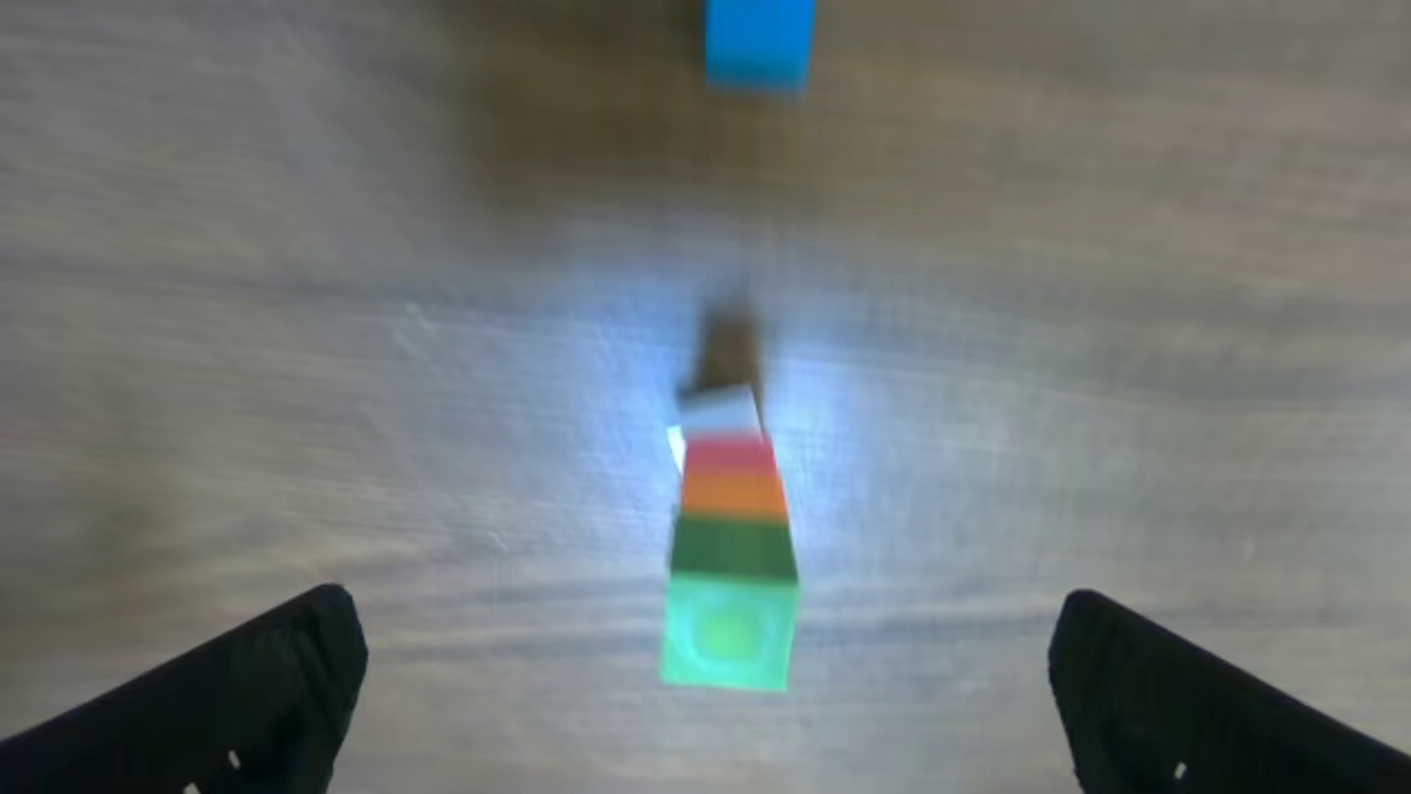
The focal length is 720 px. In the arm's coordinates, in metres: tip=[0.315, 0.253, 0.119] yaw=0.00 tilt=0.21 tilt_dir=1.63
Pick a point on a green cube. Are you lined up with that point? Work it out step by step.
Green cube: at (733, 629)
Spot straight below the gripper: (714, 381)
Error right in the image ≈ 0.005 m
Error up in the image ≈ -0.025 m
Image right, in the arm's axes = (cos(yaw), sin(yaw)) = (cos(0.00), sin(0.00)) = (1.000, 0.000)
Image up, in the arm's axes = (-sin(yaw), cos(yaw)) = (0.000, 1.000)
Move = error right × image right + error up × image up = 0.005 × (1.000, 0.000) + (-0.025) × (0.000, 1.000) = (0.005, -0.025) m
New position = tip + move = (0.315, 0.253) + (0.005, -0.025) = (0.320, 0.228) m
Length of the move = √(0.005² + (-0.025)²) = 0.025 m
Lined up (within 0.02 m)? 0.025 ≥ 0.02, so no
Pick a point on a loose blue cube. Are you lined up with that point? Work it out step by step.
Loose blue cube: at (759, 36)
Spot straight below the gripper: (714, 381)
Error right in the image ≈ 0.008 m
Error up in the image ≈ 0.093 m
Image right, in the arm's axes = (cos(yaw), sin(yaw)) = (cos(0.00), sin(0.00)) = (1.000, 0.000)
Image up, in the arm's axes = (-sin(yaw), cos(yaw)) = (0.000, 1.000)
Move = error right × image right + error up × image up = 0.008 × (1.000, 0.000) + 0.093 × (0.000, 1.000) = (0.008, 0.093) m
New position = tip + move = (0.315, 0.253) + (0.008, 0.093) = (0.323, 0.346) m
Length of the move = √(0.008² + 0.093²) = 0.093 m
Lined up (within 0.02 m)? 0.093 ≥ 0.02, so no
